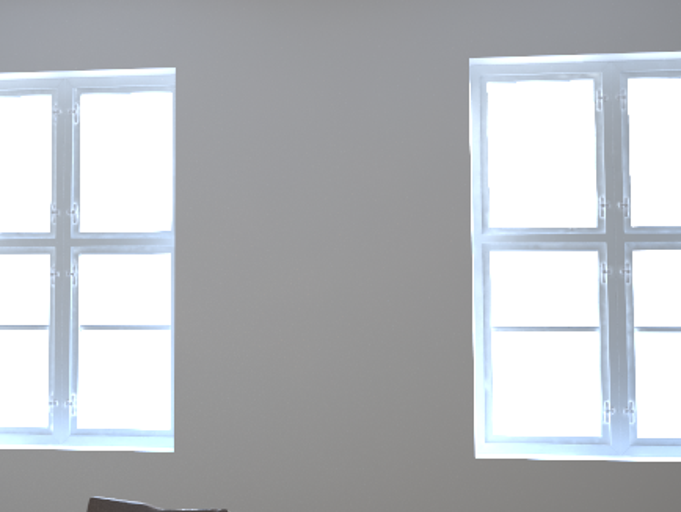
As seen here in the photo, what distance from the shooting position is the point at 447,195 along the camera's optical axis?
19.9 feet

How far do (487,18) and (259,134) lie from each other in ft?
3.66

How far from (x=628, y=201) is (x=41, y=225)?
2695 mm

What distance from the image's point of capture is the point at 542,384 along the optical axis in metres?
6.23

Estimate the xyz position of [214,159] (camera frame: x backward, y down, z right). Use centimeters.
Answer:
(-618, -43, -56)

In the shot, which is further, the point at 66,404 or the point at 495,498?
the point at 66,404

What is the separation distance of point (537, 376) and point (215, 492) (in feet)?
4.92

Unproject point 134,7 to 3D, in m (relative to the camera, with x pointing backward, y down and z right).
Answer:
(-6.24, -1.13, -0.94)

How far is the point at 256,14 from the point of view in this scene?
617cm

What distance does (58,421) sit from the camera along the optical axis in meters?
6.43

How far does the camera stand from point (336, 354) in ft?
20.0

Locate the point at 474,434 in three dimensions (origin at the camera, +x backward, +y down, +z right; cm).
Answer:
(-601, 75, 56)

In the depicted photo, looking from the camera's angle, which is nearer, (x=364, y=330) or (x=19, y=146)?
(x=364, y=330)

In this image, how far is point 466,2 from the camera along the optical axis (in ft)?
19.9

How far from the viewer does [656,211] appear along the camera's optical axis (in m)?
6.19

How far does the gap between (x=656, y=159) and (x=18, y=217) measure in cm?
295

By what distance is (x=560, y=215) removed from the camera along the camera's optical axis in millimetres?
6242

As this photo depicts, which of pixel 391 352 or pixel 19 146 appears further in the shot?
pixel 19 146

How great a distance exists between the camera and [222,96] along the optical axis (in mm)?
6182

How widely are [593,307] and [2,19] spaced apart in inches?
117

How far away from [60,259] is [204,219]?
783 mm
